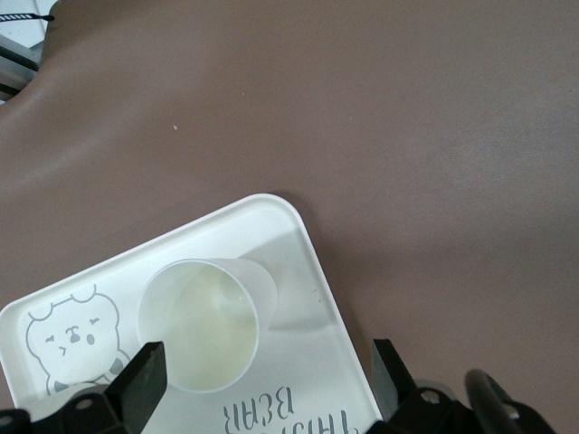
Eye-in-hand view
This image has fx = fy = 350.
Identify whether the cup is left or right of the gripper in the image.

left

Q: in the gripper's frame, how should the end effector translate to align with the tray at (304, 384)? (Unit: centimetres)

2.2 cm right / 8.1 cm down

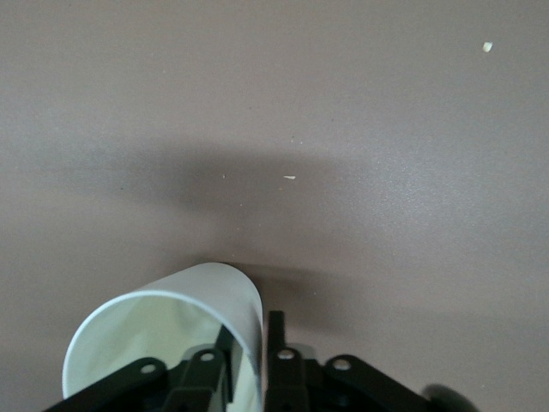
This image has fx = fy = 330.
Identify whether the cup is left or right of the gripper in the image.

left

